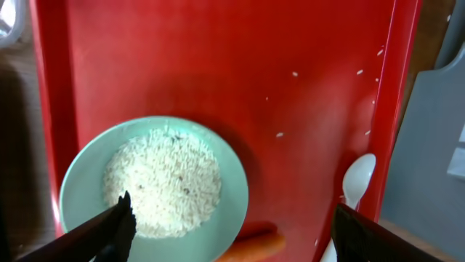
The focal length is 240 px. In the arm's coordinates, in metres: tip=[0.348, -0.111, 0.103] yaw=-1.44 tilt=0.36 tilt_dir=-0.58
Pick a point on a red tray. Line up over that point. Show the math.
Red tray: at (196, 60)
Where the gripper would land: (201, 150)
Gap right in the image: about -0.002 m
Gap up in the image: about 0.072 m
Image right, in the arm's axes = (cos(yaw), sin(yaw)) = (cos(-1.44), sin(-1.44)) = (0.130, -0.991)
Image up, in the arm's axes = (-sin(yaw), cos(yaw)) = (0.991, 0.130)
Move = gap right * image right + gap up * image up = -0.002 * (0.130, -0.991) + 0.072 * (0.991, 0.130) = (0.071, 0.011) m
New position = tip + move = (0.348, -0.111) + (0.071, 0.011) = (0.419, -0.100) m
Length of the move = sqrt(0.071^2 + 0.011^2) = 0.072 m
Lined up before moving (within 0.02 m)? 0.072 >= 0.02, so no
